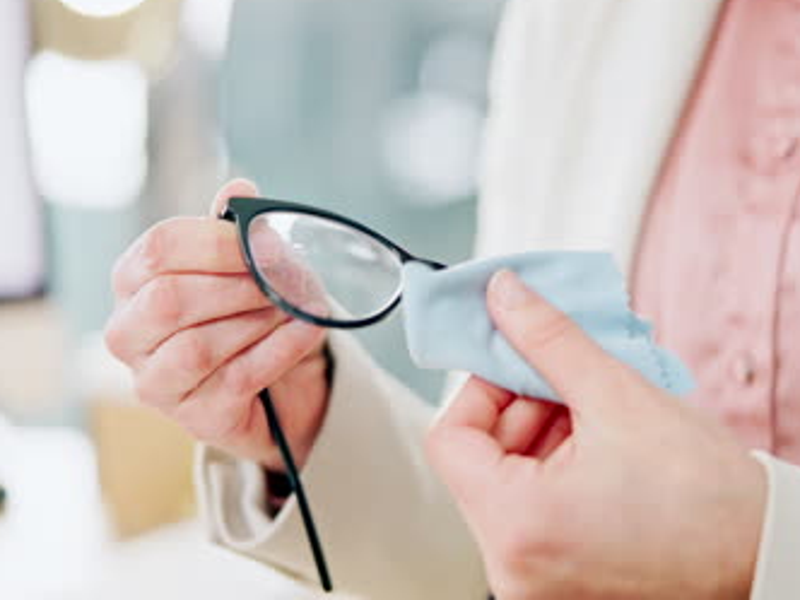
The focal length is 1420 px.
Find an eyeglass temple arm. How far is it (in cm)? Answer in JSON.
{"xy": [295, 473], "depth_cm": 44.1}
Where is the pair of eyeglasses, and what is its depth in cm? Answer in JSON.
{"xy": [319, 290], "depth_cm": 40.3}
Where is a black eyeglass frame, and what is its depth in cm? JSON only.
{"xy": [280, 206], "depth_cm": 39.3}
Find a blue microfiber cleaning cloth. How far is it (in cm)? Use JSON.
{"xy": [553, 278], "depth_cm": 39.0}
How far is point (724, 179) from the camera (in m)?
0.507
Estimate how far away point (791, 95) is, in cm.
49.4
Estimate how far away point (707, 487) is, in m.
0.351
